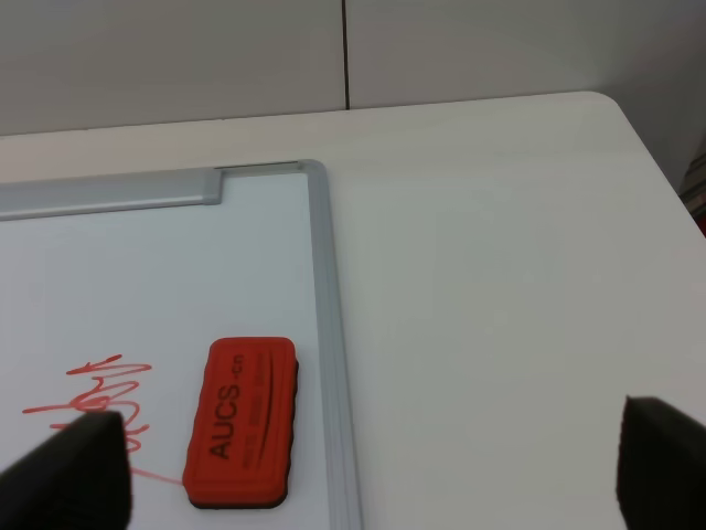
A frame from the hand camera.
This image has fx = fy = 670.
How much is the width of the eraser seen at 238,460 in centimetres? No need to be exact. 6
Give me the depth of the eraser seen at 238,460. I need it in centimetres. No need to be exact. 37
